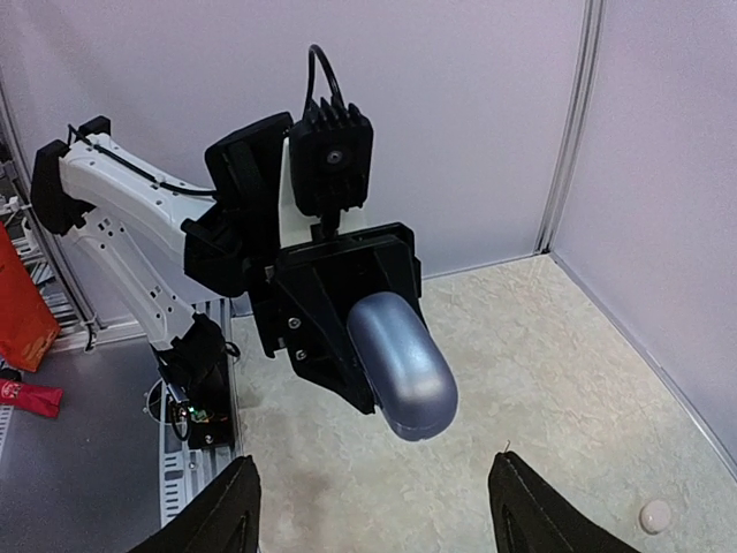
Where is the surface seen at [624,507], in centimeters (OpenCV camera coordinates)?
(35.4, 32.3, 40.0)

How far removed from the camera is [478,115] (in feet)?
2.142

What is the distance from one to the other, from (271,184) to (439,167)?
0.497 m

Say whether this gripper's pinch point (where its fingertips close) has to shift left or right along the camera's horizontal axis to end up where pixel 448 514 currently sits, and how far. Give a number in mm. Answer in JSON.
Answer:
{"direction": "right", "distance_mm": 98}

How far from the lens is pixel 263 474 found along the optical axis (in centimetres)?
46.9

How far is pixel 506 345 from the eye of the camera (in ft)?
2.123

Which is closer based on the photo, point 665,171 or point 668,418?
point 668,418

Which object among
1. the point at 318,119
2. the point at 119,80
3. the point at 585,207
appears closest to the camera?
the point at 318,119

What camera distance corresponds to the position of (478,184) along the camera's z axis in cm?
74.6

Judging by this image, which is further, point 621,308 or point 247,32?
point 621,308

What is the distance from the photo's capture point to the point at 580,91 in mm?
659

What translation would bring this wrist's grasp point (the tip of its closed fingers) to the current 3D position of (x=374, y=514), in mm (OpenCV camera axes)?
(5, 246, 336)

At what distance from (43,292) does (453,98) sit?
996mm

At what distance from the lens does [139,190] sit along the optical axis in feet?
1.023

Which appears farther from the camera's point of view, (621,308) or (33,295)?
(621,308)

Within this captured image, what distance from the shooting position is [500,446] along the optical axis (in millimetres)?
500

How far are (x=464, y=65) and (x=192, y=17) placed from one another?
43.5cm

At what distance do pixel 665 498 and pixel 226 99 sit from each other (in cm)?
87.7

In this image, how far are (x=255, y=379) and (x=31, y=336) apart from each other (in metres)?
0.471

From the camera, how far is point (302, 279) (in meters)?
0.188

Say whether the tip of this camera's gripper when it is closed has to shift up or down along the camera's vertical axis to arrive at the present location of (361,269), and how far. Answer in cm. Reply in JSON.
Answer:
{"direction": "up", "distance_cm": 5.6}

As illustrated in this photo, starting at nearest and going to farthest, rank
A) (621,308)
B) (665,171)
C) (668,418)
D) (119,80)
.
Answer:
(119,80), (668,418), (665,171), (621,308)

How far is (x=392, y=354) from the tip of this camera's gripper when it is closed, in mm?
49

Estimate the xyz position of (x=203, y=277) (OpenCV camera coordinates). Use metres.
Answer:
(-0.146, 0.002, 0.323)

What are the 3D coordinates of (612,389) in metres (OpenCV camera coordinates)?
(0.410, 0.195, 0.559)

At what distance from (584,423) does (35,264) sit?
131.1 centimetres

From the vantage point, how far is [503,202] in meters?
0.795
